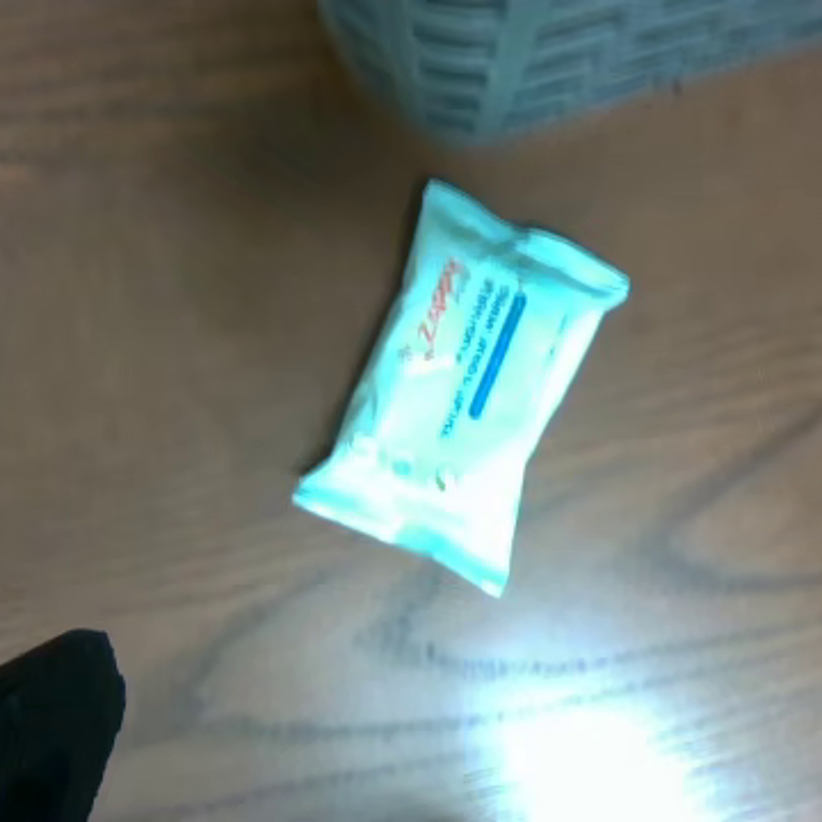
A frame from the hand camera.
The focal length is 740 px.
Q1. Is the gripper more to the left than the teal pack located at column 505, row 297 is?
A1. yes

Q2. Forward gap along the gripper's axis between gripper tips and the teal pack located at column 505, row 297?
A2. I'd say 196 mm.

